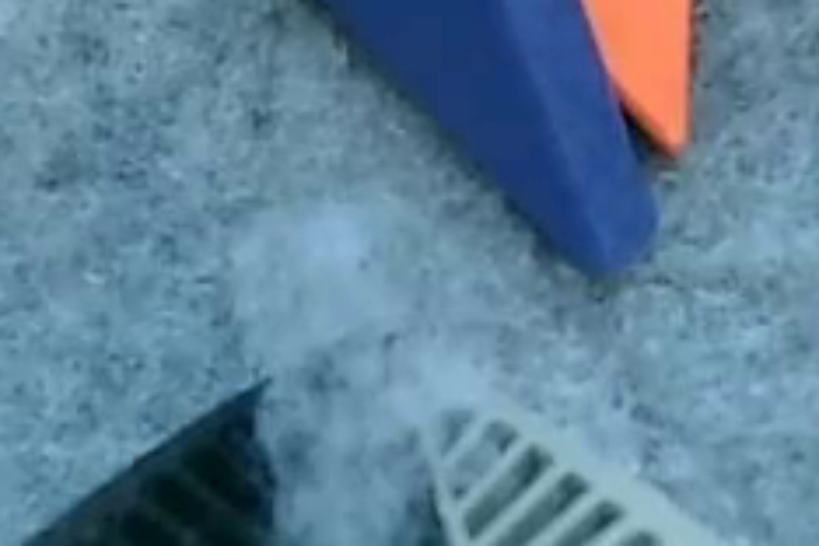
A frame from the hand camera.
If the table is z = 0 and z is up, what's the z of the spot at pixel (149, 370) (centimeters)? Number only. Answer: 0.0
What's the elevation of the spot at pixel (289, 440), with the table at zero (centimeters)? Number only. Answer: 1.6
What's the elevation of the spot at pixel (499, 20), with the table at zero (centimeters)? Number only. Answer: 2.1
